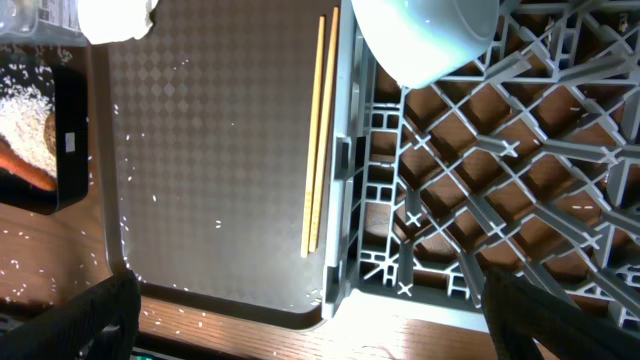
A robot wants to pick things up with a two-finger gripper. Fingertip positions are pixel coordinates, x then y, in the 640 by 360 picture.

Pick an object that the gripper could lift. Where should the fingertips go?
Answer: [[243, 294], [248, 331]]

